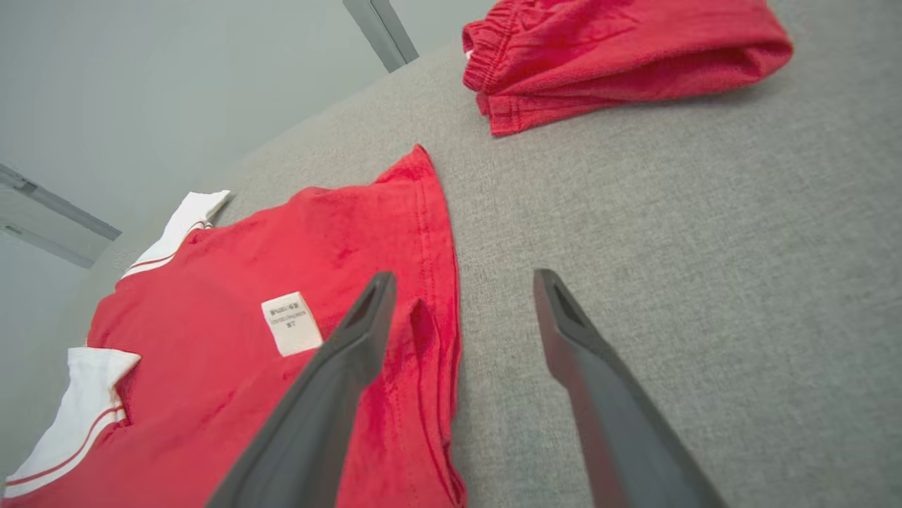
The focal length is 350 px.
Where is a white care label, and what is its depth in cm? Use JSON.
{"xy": [286, 312], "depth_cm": 17.8}
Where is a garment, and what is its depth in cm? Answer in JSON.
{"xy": [571, 57], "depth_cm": 19.1}
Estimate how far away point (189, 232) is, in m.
0.343
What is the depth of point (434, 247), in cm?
19.3
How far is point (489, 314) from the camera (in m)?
0.165
